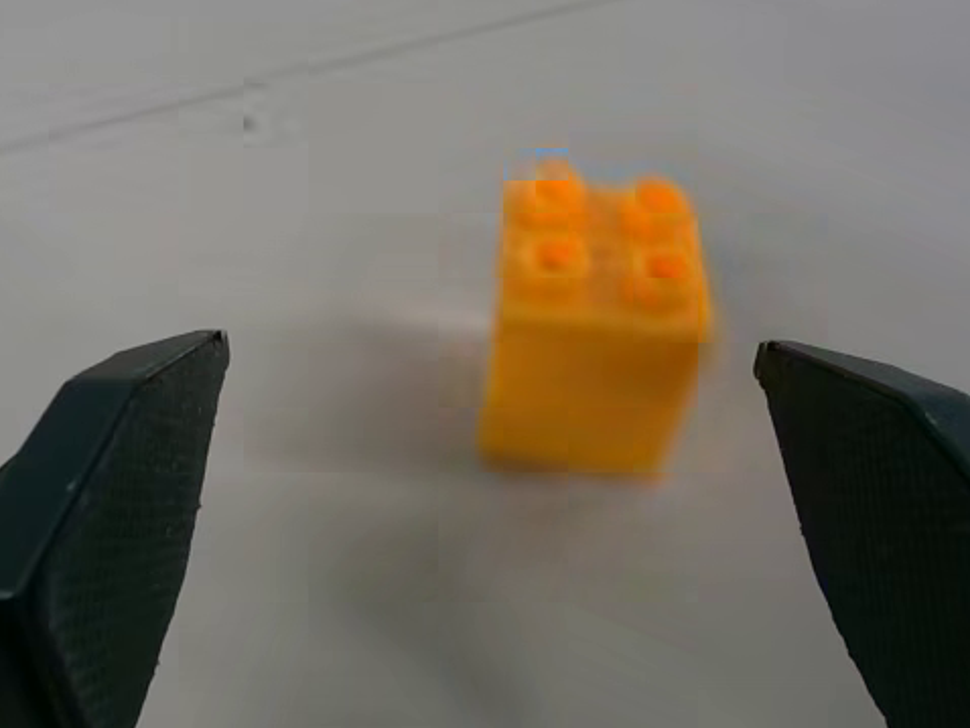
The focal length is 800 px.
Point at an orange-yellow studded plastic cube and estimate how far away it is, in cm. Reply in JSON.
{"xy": [595, 321], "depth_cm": 11.7}
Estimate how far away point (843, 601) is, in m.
0.081
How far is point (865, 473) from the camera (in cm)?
7.8
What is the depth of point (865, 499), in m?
0.078
